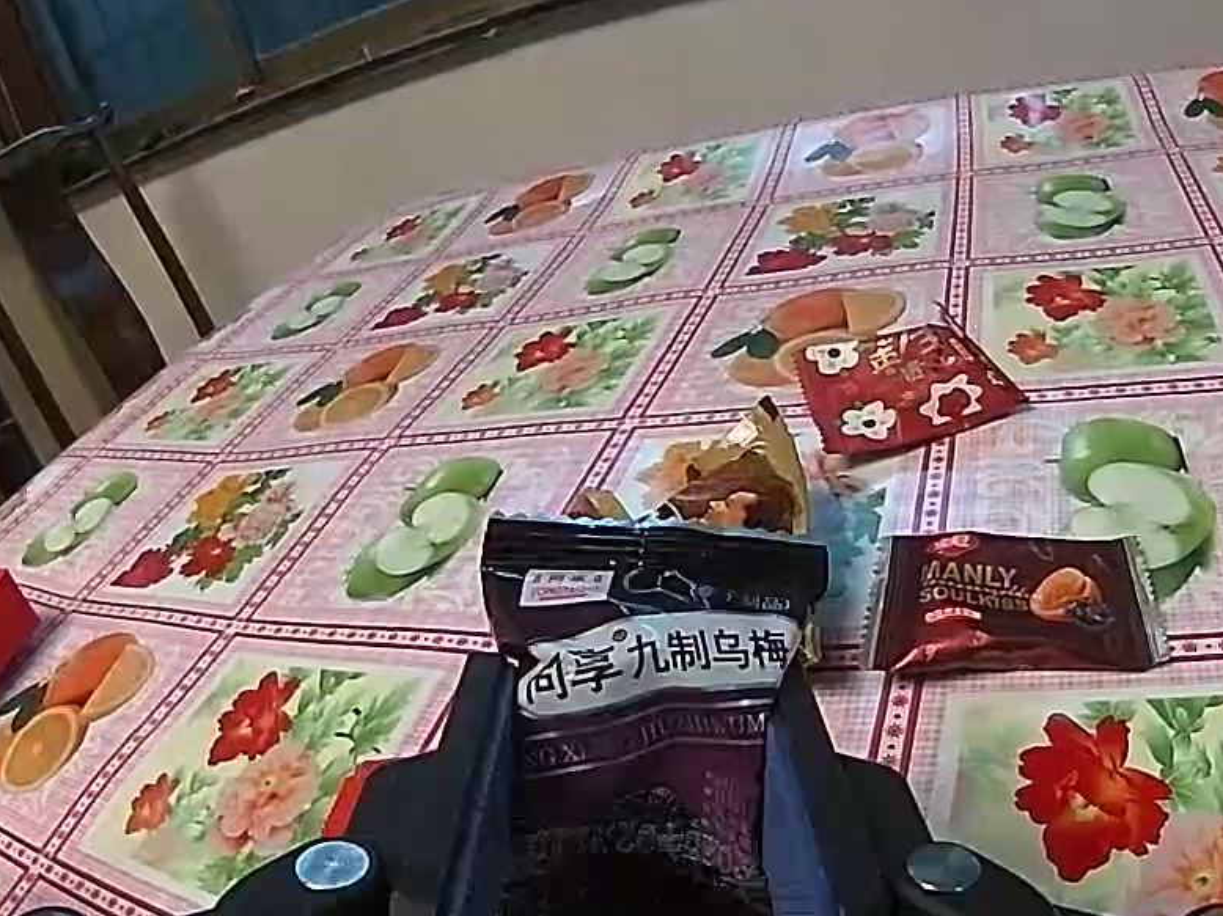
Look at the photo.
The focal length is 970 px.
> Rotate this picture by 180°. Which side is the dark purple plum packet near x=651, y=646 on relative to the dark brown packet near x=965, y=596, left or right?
right
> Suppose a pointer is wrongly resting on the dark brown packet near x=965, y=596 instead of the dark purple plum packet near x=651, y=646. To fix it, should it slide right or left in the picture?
left
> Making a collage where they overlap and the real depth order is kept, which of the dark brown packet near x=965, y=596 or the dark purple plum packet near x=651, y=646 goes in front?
the dark purple plum packet
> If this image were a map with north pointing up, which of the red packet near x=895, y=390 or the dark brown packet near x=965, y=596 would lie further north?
the red packet
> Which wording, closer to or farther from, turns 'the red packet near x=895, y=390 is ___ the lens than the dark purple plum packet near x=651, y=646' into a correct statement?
farther from
